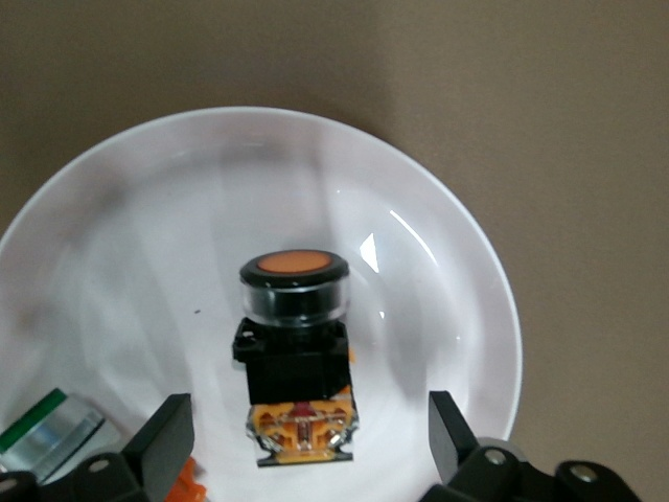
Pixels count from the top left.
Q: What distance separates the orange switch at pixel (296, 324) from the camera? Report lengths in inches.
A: Approx. 4.8 in.
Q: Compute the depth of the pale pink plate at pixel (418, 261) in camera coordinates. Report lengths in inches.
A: Approx. 5.7 in.
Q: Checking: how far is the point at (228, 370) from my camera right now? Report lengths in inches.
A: Approx. 6.0 in.
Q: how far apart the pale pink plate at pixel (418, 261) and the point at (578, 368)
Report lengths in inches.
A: Approx. 3.4 in.
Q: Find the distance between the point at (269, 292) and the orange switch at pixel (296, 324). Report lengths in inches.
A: Approx. 0.5 in.
